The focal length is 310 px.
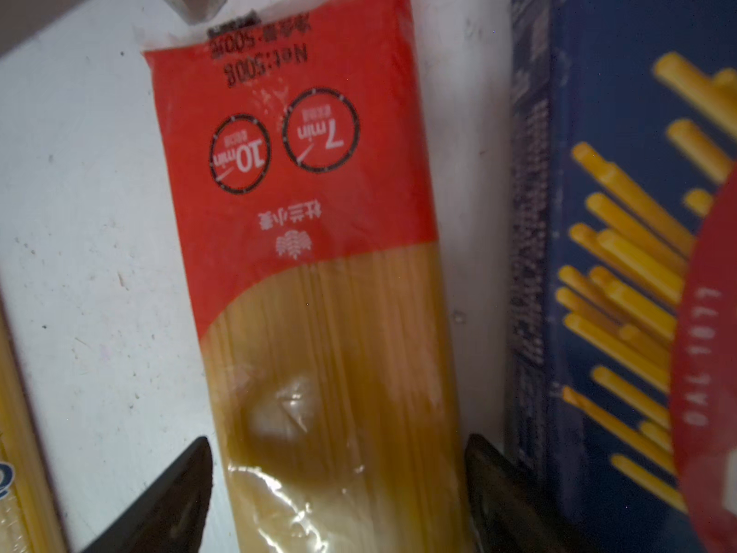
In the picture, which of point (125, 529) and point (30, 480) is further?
point (30, 480)

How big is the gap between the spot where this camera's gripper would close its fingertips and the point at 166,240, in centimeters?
10.0

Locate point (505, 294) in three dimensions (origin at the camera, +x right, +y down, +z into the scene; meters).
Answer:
(0.044, 0.006, 0.106)

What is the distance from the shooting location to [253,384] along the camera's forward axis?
9.3cm

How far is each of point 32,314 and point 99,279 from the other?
4.7 centimetres

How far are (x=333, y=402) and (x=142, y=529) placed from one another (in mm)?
49

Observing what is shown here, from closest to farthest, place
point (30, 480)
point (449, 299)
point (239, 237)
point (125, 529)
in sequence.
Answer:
point (125, 529)
point (239, 237)
point (449, 299)
point (30, 480)

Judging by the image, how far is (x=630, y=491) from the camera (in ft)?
0.239

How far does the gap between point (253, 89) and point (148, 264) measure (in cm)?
8.5

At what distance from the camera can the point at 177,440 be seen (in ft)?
0.424

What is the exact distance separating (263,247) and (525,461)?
0.088 m

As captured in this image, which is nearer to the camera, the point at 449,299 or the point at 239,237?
the point at 239,237

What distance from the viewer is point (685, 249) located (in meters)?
0.065

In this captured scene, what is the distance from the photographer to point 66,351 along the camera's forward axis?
0.435 ft

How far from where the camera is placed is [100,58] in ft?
0.380

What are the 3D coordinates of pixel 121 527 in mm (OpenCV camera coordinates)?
(-50, 48, 58)

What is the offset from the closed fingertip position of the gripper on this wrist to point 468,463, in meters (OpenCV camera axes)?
(0.041, 0.002, 0.002)

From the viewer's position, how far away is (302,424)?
9.1 cm

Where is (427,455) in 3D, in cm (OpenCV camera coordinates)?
(1.6, 4.7, 8.8)

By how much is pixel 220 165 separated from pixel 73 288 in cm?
10.8

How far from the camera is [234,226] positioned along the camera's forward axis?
8.7 centimetres

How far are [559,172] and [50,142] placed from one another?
0.635 ft

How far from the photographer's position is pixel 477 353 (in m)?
0.109

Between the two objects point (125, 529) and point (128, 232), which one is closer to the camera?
point (125, 529)

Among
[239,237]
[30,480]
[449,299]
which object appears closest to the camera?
[239,237]

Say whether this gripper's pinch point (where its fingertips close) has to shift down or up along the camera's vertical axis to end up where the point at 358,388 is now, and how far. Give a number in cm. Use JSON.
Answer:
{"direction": "up", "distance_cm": 2.0}

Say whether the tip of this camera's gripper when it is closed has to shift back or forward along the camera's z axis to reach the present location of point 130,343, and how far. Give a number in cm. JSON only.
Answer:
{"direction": "forward", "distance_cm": 3.4}
